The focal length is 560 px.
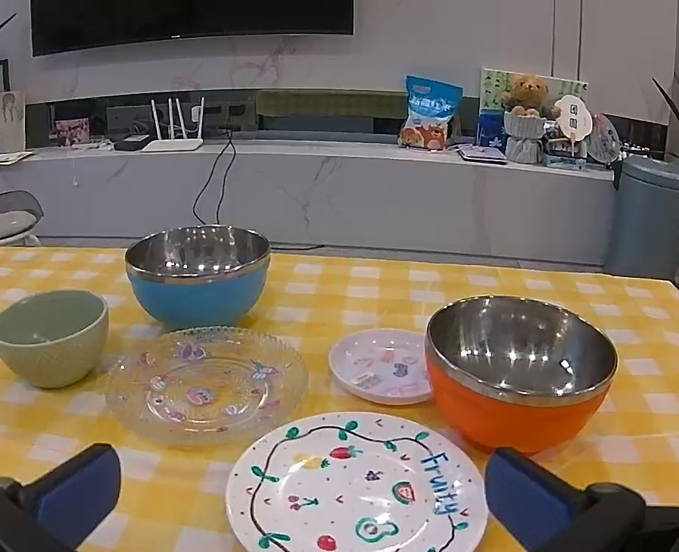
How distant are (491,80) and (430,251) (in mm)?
616

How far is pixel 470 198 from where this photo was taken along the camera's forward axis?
170.4 centimetres

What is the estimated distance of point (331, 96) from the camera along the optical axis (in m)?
1.858

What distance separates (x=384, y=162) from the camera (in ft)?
5.532

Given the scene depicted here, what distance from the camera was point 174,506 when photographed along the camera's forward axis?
11.37 inches

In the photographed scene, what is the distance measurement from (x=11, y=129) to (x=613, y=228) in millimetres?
2157

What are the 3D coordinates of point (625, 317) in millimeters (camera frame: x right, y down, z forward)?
(294, 38, 531)

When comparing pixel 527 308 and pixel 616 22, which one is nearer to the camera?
pixel 527 308

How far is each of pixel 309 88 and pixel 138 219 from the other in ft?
2.359

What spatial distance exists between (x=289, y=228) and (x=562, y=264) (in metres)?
0.889

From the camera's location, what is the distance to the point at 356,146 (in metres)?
1.809

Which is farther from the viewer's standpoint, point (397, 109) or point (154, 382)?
point (397, 109)

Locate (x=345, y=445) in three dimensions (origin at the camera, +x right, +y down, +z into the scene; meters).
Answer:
(0.004, 0.103, 0.335)

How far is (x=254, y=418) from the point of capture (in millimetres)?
358

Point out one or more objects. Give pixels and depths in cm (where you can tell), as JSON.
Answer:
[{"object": "green ceramic bowl", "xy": [51, 335]}, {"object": "small pink plate", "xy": [378, 366], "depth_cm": 42.7}, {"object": "orange steel-lined bowl", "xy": [520, 380]}, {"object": "blue steel-lined bowl", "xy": [198, 286], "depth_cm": 41.9}, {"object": "clear glass plate", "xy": [207, 385]}]

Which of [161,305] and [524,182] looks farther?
[524,182]

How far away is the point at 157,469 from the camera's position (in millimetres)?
315

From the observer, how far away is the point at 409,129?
1826 mm
